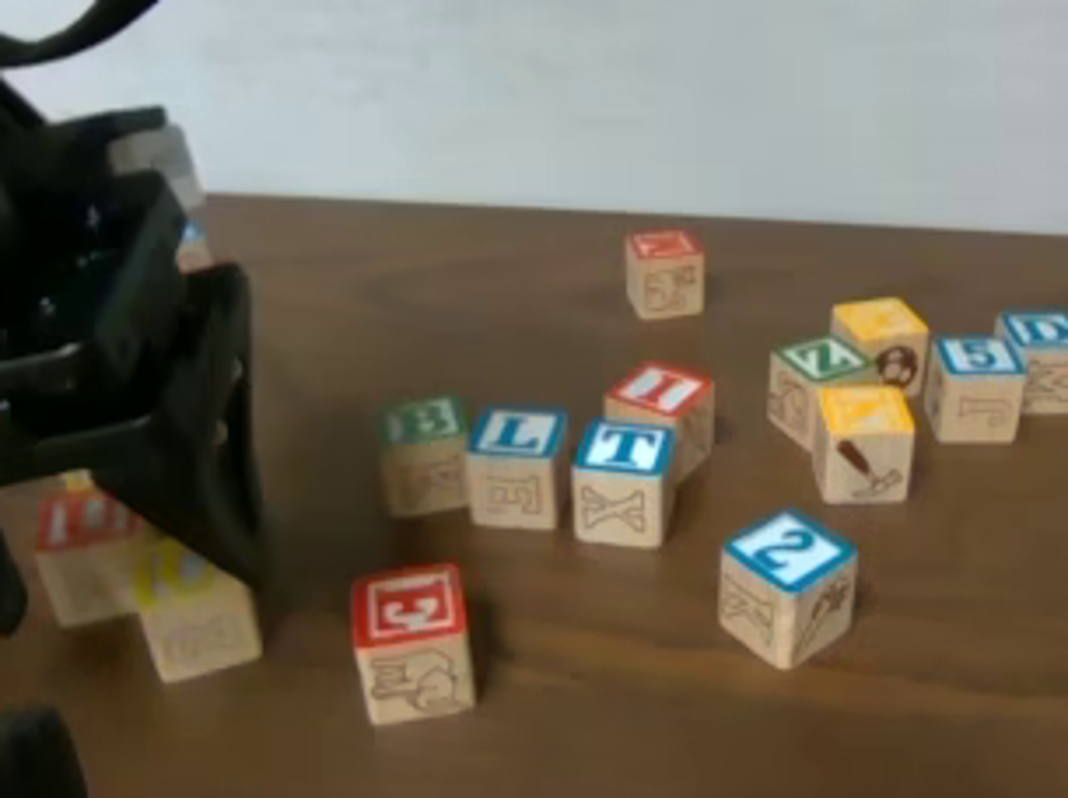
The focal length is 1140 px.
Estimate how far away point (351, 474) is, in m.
0.421
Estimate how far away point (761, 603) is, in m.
0.329
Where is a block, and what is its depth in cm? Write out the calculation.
Location: (789, 561)
Endpoints: (726, 548), (845, 627)
Size in the image = √((845 − 726)² + (627 − 548)²) = 143 px
True size ≈ 4.4 cm
Distance = focal length × true size / size in the image = 1140 × 4.4 / 143 = 35.1 cm
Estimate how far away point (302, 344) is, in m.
0.507
